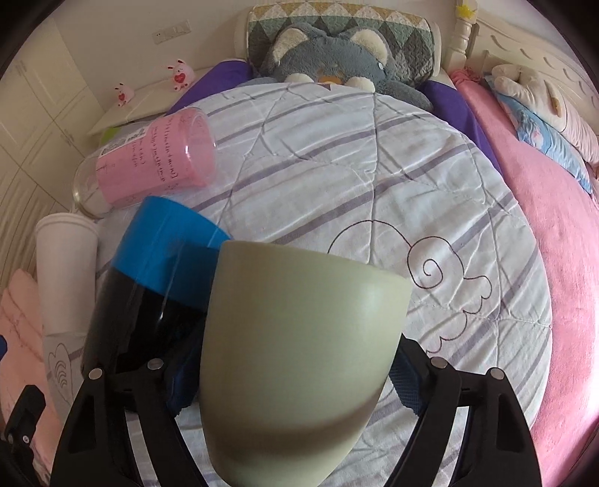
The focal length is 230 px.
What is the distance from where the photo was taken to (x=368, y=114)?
195 millimetres

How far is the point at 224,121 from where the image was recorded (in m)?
0.21

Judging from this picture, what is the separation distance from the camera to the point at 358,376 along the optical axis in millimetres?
65

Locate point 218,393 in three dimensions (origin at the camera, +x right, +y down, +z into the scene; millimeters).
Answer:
(-26, 46, 65)

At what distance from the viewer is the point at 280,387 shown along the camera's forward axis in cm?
5.9

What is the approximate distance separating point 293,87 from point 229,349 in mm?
287

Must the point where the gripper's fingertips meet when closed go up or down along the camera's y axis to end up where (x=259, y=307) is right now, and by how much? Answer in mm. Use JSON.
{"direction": "up", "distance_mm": 23}

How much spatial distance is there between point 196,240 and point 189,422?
116 millimetres

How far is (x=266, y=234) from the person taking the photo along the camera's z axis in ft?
0.50

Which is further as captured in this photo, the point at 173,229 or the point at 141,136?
the point at 141,136

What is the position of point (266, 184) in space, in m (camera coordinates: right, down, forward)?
(-0.021, -0.054, 0.167)

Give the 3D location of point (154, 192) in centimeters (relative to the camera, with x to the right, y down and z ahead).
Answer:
(-10.5, -4.8, 14.5)

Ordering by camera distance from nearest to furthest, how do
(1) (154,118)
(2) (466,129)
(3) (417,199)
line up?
(3) (417,199) → (2) (466,129) → (1) (154,118)

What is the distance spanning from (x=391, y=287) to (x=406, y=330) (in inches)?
2.79

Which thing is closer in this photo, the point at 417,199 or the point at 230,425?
the point at 230,425

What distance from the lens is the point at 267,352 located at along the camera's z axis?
0.06 metres

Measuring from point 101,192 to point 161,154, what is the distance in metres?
0.07

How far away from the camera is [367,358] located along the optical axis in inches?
2.59

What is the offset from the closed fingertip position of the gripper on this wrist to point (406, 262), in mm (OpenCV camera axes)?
(70, -33, 6)

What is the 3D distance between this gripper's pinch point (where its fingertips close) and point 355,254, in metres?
0.05

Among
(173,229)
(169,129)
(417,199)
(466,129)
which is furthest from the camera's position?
(466,129)

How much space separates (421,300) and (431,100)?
651mm

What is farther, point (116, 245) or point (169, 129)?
point (116, 245)

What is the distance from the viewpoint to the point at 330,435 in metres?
0.06

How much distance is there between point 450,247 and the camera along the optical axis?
0.444 ft

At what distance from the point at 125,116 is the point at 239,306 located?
1.32 metres

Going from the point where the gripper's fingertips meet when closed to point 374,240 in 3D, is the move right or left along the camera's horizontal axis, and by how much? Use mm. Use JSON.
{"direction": "right", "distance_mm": 50}
